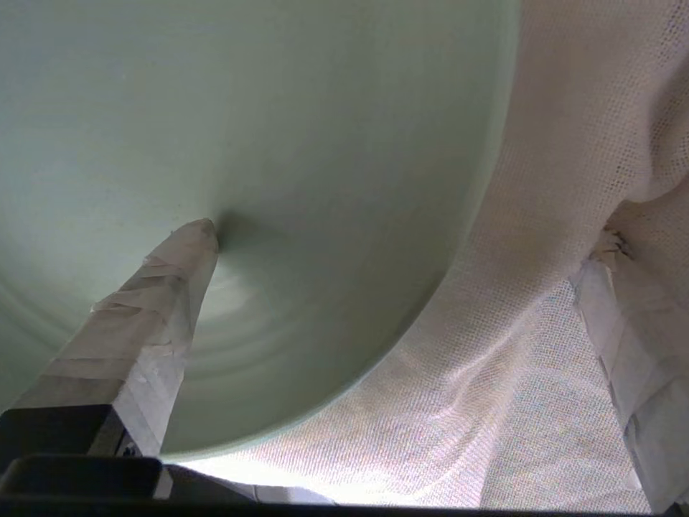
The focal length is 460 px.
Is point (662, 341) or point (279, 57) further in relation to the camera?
point (279, 57)

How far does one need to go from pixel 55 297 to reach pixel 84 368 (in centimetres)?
7.3

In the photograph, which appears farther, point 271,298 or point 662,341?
point 271,298

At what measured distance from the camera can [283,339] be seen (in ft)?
0.377

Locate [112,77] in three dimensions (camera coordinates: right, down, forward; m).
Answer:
(-0.061, -0.048, 0.122)

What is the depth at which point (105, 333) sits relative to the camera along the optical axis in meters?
0.085

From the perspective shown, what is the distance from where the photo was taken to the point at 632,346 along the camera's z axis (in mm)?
84

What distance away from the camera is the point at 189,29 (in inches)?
4.47

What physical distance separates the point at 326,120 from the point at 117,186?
6.4 cm

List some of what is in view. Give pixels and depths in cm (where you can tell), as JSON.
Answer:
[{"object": "plate", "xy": [179, 143], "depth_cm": 12.4}, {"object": "white cloth", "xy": [538, 179]}]

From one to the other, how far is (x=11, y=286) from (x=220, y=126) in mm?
80

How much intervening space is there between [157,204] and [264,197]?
0.033m

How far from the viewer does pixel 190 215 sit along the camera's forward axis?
0.421 feet

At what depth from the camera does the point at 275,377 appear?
0.110m

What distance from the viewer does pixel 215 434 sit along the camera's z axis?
10.6cm

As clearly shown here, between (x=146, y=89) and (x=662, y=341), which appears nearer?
(x=662, y=341)

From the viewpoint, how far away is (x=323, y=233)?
0.378 ft

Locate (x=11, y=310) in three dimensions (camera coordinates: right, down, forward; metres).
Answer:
(-0.096, 0.015, 0.134)
